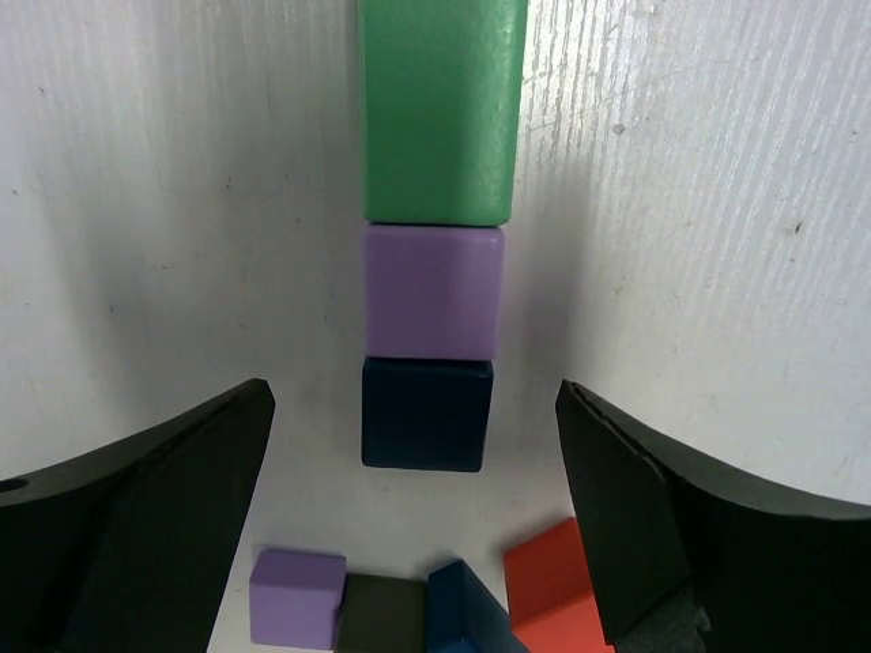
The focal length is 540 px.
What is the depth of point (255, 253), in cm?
14.0
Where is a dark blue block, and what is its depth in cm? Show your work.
Location: (425, 407)
Endpoints: (362, 412), (487, 417)
Apparent span = sqrt((487 - 362)^2 + (417 - 412)^2) = 125 px
True span ≈ 2.9 cm
Distance = focal length * true span / apparent span = 540 * 2.9 / 125 = 12.5 cm
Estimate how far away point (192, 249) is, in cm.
14.0
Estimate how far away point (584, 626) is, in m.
0.154
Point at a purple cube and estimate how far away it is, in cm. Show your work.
Location: (433, 278)
Endpoints: (366, 290), (499, 295)
Apparent span = sqrt((499 - 366)^2 + (295 - 290)^2) = 133 px
True span ≈ 2.8 cm
Distance = focal length * true span / apparent span = 540 * 2.8 / 133 = 11.4 cm
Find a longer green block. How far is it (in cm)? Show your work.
Location: (442, 60)
Endpoints: (365, 112), (517, 112)
Apparent span = 517 - 365 = 152 px
True span ≈ 2.8 cm
Distance = focal length * true span / apparent span = 540 * 2.8 / 152 = 9.9 cm
